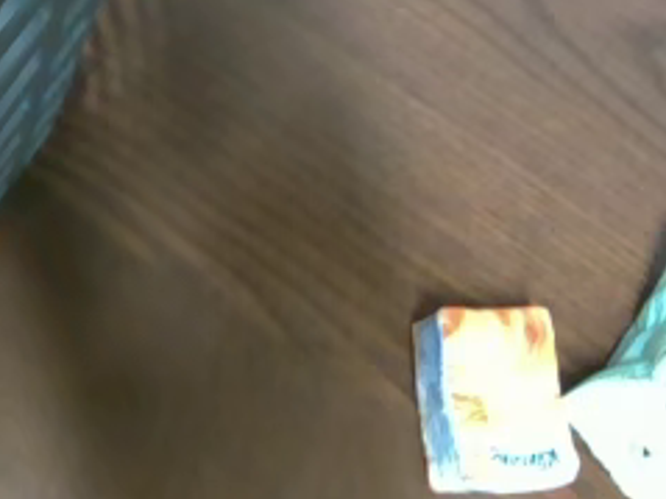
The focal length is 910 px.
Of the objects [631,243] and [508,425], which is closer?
[508,425]

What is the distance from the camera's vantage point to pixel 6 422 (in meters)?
0.329

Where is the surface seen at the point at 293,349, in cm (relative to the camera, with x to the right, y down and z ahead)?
(-1.8, 4.2, 38.0)

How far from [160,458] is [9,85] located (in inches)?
6.76

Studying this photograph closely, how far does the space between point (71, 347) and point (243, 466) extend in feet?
0.275

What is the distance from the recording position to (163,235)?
379 millimetres

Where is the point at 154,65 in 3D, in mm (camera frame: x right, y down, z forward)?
(-81, -82, 408)

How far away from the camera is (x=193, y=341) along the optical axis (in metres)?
0.366

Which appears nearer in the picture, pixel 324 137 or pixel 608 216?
pixel 324 137

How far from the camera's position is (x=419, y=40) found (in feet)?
1.519

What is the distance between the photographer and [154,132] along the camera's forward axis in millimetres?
396

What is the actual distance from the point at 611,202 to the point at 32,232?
0.909 ft

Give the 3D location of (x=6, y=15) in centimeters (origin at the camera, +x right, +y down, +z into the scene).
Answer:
(-6.8, -4.9, 18.4)

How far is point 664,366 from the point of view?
39.5 cm

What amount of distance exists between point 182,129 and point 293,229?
6.6cm

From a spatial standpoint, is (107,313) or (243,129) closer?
(107,313)

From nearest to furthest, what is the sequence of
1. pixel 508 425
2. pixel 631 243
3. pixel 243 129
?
pixel 508 425, pixel 243 129, pixel 631 243

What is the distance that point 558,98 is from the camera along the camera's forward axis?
0.478 m

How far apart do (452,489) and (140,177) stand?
18.6cm

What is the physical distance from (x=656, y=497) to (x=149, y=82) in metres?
0.282

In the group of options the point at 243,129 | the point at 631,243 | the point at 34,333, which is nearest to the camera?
the point at 34,333

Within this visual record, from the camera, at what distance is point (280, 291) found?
15.26 inches

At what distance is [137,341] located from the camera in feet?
1.174
